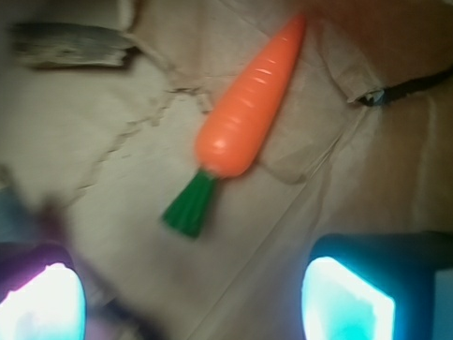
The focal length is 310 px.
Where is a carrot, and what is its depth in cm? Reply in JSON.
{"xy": [231, 136], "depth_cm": 14.1}
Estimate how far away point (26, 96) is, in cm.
16.5
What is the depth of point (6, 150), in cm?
16.1
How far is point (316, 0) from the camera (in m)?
0.15
